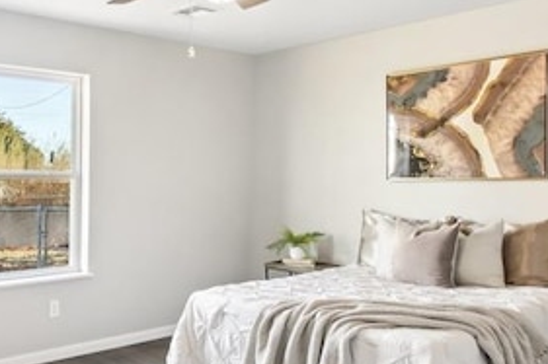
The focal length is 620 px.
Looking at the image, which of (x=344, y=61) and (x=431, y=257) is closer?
(x=431, y=257)

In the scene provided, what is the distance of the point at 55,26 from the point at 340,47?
92.8 inches

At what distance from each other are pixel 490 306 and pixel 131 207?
106 inches

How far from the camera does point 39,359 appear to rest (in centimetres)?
422

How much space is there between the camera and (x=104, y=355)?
4.55m

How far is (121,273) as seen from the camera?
15.9ft

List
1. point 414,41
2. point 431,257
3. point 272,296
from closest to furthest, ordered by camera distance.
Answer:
point 272,296 < point 431,257 < point 414,41

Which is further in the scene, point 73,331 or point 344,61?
point 344,61

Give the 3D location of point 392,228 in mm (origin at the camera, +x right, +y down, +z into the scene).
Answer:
(787, 326, 4563)

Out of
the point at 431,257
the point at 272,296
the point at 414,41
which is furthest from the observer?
the point at 414,41

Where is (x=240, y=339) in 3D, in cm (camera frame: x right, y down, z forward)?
(-19, 84, 332)

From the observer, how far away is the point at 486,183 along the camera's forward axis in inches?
182

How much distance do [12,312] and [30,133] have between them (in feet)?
4.30

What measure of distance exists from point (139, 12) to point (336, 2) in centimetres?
134

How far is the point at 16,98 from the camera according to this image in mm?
4233

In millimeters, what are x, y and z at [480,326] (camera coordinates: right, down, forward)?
(884, 642, 2996)

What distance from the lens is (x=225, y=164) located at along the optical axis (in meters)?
5.74

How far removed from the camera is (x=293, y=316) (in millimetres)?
3151

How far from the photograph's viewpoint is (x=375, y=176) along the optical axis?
203 inches

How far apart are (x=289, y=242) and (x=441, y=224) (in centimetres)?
132

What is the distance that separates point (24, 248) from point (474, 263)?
120 inches

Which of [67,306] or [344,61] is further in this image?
[344,61]

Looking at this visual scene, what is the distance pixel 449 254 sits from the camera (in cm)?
417
